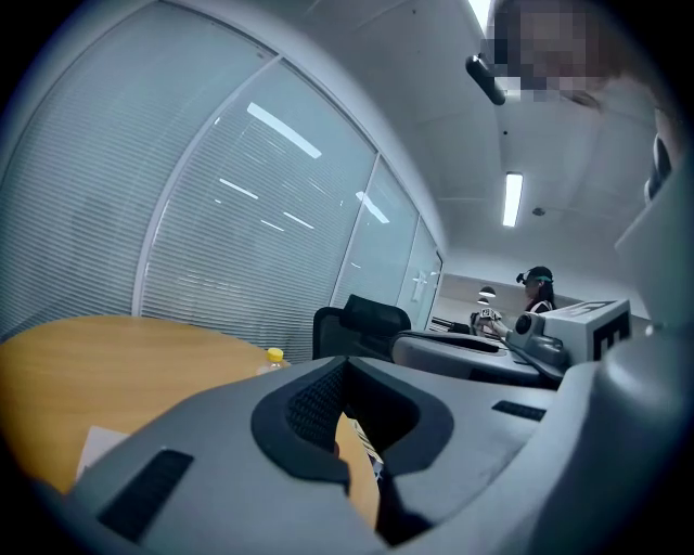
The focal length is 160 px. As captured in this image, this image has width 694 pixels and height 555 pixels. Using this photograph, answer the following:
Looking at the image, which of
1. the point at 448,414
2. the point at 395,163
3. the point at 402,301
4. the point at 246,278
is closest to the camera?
the point at 448,414

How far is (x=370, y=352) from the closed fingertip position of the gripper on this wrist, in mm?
682

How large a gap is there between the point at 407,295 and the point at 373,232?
1157 mm

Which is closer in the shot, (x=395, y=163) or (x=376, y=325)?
(x=376, y=325)

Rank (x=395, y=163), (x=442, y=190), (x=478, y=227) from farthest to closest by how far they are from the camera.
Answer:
(x=478, y=227) > (x=442, y=190) > (x=395, y=163)

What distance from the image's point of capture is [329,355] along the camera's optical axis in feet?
2.35

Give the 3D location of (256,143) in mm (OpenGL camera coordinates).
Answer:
(-443, 670, -616)

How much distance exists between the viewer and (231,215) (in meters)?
0.64

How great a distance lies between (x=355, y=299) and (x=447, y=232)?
11.084 feet

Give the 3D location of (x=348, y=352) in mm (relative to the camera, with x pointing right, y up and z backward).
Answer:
(12, -342, -715)

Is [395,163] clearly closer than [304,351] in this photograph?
No

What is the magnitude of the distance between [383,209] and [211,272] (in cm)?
140.1

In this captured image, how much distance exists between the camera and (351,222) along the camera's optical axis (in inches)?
47.06

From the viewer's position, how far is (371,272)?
4.847 feet

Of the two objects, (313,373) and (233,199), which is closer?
(313,373)

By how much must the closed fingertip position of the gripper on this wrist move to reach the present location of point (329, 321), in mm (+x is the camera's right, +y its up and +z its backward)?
(-86, -146, -633)

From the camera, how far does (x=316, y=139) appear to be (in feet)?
2.73

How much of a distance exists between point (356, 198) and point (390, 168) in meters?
0.63

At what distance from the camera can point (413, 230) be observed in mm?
1976

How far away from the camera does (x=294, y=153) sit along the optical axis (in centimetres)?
76.9

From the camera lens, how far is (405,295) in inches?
83.21

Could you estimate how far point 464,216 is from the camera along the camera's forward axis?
272.7 cm

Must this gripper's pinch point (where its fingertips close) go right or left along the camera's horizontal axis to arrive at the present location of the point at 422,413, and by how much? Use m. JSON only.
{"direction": "right", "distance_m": 0.020}

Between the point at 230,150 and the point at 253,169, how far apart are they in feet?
0.48

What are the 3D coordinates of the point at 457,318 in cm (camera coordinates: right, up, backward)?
(308.7, -110.6, -399.9)

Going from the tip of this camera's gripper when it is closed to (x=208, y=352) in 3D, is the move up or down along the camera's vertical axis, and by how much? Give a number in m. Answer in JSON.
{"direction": "down", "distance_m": 0.211}

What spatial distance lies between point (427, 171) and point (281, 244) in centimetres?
241.7
